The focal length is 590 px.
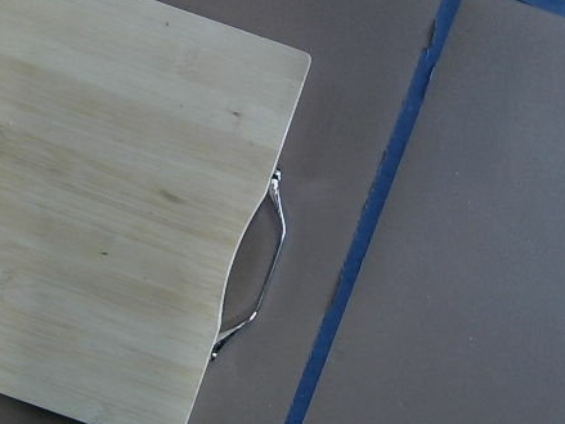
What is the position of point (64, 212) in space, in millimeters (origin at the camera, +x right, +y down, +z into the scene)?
(-123, 0, 328)

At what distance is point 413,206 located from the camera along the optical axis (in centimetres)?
34.9

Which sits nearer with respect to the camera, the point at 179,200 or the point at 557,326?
the point at 179,200

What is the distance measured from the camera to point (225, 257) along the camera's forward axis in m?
0.335

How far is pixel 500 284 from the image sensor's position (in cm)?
35.4

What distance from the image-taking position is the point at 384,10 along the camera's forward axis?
1.121 ft

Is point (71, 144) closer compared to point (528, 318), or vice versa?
point (71, 144)

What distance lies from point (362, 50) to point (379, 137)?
1.95 inches

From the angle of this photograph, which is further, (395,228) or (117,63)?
(395,228)

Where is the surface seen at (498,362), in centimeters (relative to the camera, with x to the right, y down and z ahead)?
(12.7, 8.9, 35.7)

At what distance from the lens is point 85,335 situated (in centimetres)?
33.2

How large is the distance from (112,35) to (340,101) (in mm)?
133

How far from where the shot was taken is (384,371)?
1.164 feet

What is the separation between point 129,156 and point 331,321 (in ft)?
0.495

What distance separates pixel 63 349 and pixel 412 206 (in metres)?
0.218

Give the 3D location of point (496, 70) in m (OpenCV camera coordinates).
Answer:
(0.120, -0.080, 0.346)

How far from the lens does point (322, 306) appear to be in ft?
1.149

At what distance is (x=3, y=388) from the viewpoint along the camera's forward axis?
333mm

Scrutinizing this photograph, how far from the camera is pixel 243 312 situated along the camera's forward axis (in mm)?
347

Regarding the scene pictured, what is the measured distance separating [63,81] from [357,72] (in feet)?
0.541

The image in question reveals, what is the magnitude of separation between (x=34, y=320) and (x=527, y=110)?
30.5 centimetres
